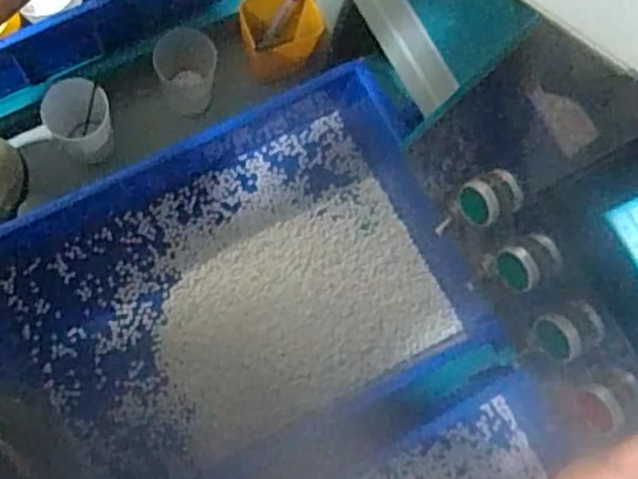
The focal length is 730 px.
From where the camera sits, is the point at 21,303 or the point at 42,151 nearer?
the point at 21,303

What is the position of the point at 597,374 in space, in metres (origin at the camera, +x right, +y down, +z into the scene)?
(0.155, 0.075, 0.437)

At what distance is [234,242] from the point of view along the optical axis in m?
0.709

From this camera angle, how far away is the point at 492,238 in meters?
0.488

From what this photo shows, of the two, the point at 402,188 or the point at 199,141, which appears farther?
the point at 402,188

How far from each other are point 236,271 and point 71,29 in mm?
277

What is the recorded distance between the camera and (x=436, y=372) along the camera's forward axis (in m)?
0.705

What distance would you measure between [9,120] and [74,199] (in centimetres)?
15.6

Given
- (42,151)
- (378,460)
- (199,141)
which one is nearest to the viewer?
(199,141)

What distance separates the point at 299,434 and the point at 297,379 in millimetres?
49

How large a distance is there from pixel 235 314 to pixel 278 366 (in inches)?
2.43

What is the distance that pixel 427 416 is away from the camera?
0.695 metres

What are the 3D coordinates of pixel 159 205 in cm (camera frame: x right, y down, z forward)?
(-15.7, -3.4, 70.4)

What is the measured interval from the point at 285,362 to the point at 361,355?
0.073 metres

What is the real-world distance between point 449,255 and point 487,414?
0.148m

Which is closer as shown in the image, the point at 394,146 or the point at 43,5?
the point at 43,5

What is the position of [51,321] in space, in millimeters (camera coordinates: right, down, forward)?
(-250, 77, 669)

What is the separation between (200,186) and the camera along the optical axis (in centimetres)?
71.1

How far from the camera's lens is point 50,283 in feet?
2.212

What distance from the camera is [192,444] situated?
2.196 feet

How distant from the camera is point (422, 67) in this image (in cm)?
59.3

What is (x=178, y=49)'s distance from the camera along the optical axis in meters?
0.719

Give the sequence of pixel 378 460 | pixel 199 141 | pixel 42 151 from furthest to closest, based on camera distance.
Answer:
pixel 42 151, pixel 378 460, pixel 199 141
